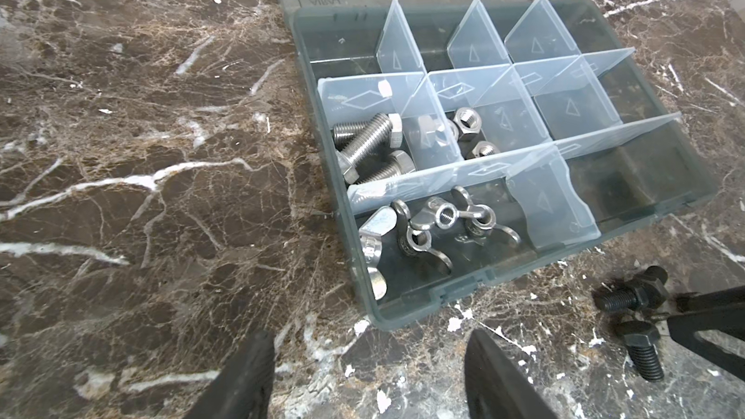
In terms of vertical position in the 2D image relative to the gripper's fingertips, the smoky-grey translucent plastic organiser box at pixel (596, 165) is further up.
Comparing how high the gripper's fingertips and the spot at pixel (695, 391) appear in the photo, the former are higher.
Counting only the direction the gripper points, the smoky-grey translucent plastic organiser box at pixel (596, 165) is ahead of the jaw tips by 8in.
